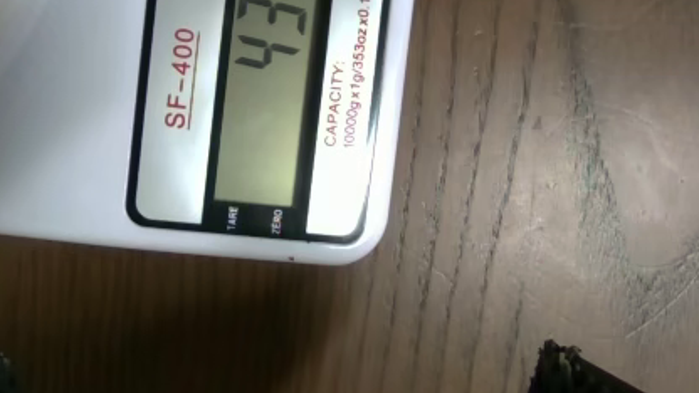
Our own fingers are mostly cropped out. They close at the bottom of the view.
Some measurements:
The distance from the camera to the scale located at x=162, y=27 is 0.122 meters.
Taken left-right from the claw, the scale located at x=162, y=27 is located 0.025 meters to the left.
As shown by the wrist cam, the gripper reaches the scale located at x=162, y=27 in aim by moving up.
